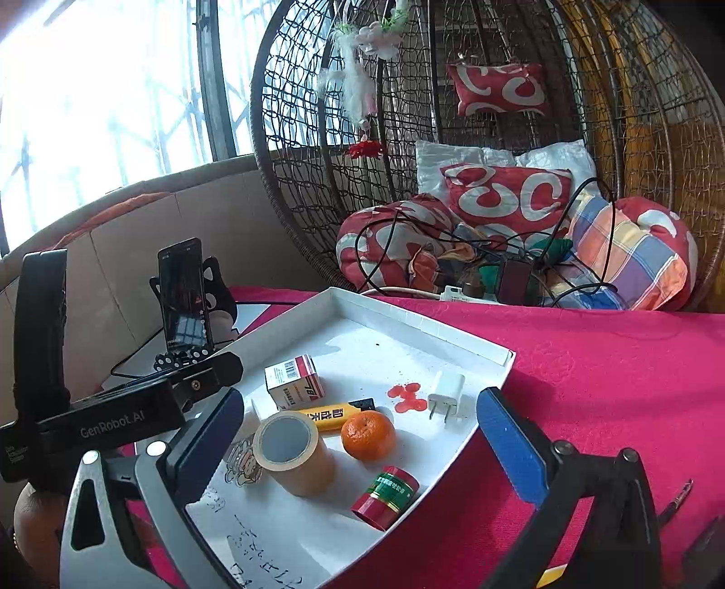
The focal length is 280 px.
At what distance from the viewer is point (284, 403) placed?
24.6 cm

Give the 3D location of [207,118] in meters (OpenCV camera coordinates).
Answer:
(-0.427, -0.526, 0.566)

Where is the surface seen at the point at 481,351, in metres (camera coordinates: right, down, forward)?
(0.111, 0.041, 0.234)

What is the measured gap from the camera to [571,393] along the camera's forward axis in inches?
7.71

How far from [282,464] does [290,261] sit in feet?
2.19

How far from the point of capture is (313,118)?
55.6 centimetres

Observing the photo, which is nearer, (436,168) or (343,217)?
(343,217)

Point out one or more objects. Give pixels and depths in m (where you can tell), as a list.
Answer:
- white charger plug [447, 392]: 0.209 m
- white tray [421, 321]: 0.284 m
- pen [677, 501]

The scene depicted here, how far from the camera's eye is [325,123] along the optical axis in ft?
1.90

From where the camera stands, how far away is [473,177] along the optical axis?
25.22 inches

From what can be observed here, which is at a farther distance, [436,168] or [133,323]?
[436,168]

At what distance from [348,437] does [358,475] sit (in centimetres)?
3.3

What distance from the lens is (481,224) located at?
0.63 meters

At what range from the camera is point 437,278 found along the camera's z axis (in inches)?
16.95

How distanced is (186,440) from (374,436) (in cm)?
14.2

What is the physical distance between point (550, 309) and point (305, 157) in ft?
1.80

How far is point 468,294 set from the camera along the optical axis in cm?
37.6

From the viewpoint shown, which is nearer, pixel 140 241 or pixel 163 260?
pixel 163 260
